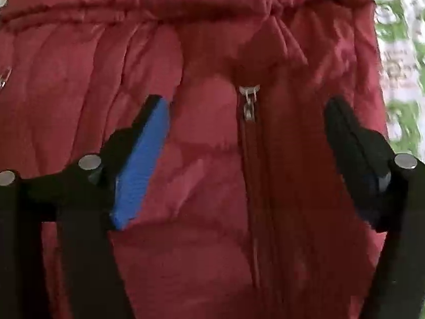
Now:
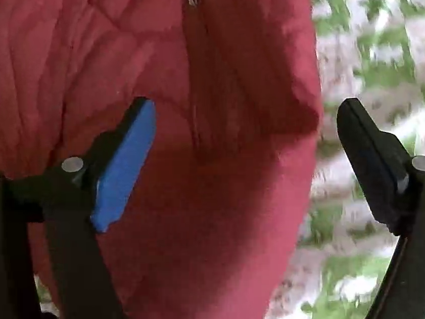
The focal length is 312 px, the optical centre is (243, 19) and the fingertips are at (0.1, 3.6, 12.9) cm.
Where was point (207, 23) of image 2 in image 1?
[268, 146]
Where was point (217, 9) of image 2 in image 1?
[279, 131]
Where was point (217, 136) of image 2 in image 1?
[281, 293]
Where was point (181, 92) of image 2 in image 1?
[238, 229]
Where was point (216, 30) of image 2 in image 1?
[280, 162]
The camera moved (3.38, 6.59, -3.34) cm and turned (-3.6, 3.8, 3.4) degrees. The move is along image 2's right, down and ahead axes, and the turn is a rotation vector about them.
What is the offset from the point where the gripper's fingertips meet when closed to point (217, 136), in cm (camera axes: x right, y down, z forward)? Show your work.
In image 1: (281, 293)
Lens distortion: too large to triangulate
Estimated depth ≈ 15.8 cm
Right of the camera ≈ -1.4 cm
Down from the camera ≈ 6.3 cm
Offset = (right, down, depth) - fingertips = (-1.4, 6.3, 15.8) - (0.1, 3.6, 12.9) = (-1.5, 2.7, 2.9) cm
Is that point where the fingertips would close? no
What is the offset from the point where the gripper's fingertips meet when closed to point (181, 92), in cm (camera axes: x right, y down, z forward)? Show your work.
In image 1: (238, 229)
Lens distortion: too large to triangulate
Estimated depth ≈ 19.3 cm
Right of the camera ≈ -4.0 cm
Down from the camera ≈ 4.7 cm
Offset = (right, down, depth) - fingertips = (-4.0, 4.7, 19.3) - (0.1, 3.6, 12.9) = (-4.1, 1.1, 6.4) cm
Is that point where the fingertips would close? no
